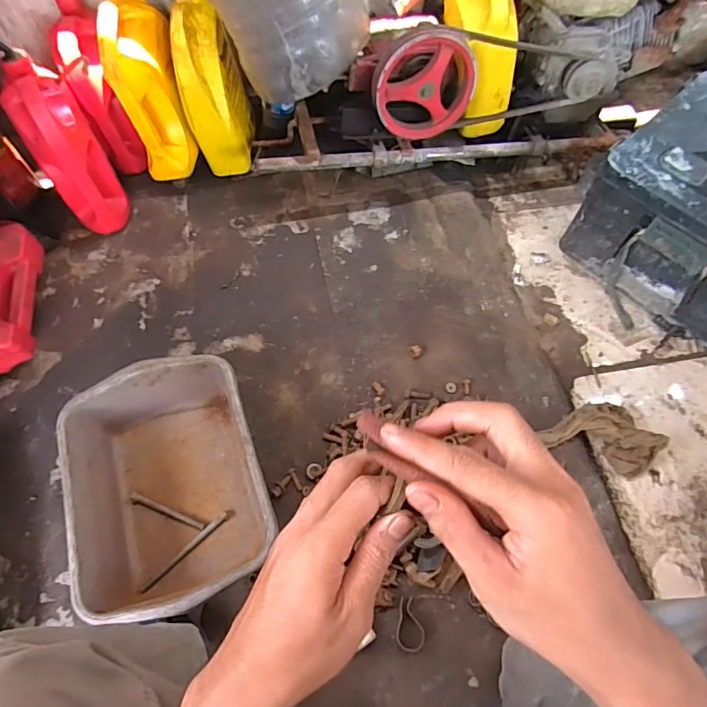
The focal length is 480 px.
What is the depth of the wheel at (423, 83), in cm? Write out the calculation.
Edges: (424, 26), (423, 140)
True size ≈ 21.0 cm
Size in the image = sqrt((424 - 423)^2 + (140 - 26)^2) = 114 px
Depth = focal length * true size / size in the image = 480 * 21.0 / 114 = 88.4 cm
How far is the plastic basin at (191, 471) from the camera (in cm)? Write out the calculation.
Edges: (163, 358), (163, 619)
True size ≈ 39.7 cm
Size in the image = 619 - 358 = 261 px
Depth = focal length * true size / size in the image = 480 * 39.7 / 261 = 73.0 cm
